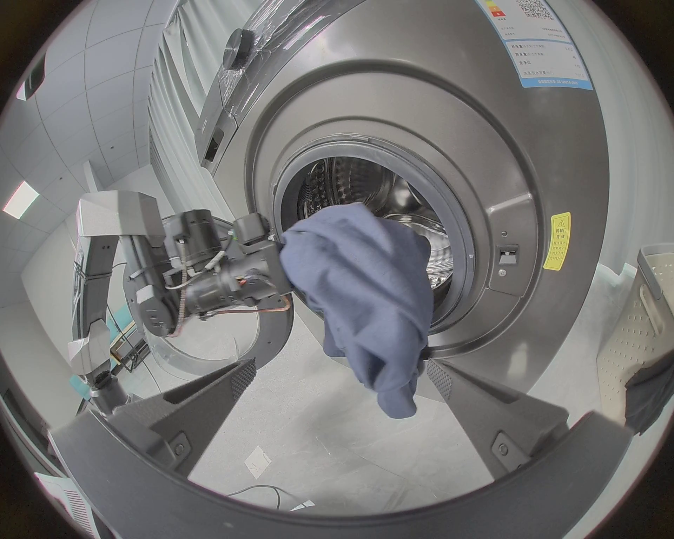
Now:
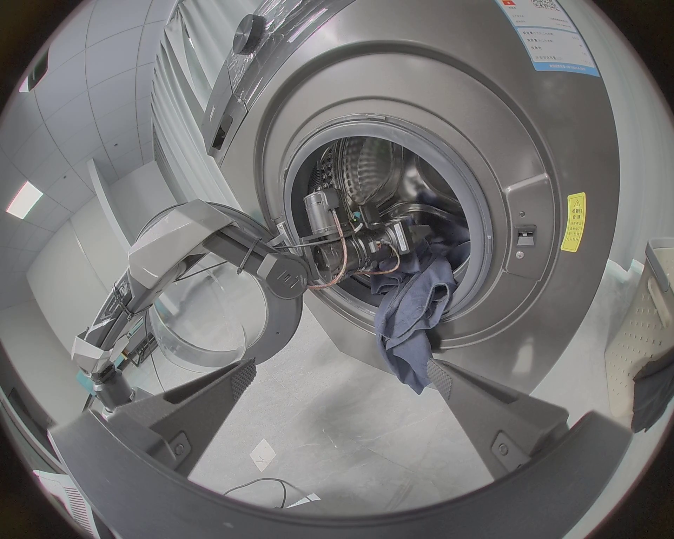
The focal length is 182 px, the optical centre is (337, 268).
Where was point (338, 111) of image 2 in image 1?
[324, 131]
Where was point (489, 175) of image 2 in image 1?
[471, 196]
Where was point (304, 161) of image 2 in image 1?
[292, 178]
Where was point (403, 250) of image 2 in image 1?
moved
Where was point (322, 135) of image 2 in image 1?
[308, 154]
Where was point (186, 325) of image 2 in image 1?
[179, 334]
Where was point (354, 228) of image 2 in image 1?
moved
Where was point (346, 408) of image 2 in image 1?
[338, 416]
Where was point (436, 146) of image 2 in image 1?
[418, 167]
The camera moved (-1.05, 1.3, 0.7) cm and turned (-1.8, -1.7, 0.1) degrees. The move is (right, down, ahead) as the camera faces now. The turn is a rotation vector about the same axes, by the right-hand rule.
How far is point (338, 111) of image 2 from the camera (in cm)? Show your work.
In image 1: (324, 131)
Lens distortion: too large to triangulate
Depth ≈ 15.6 cm
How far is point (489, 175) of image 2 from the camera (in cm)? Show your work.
In image 1: (471, 196)
Lens distortion: too large to triangulate
Depth ≈ 11.7 cm
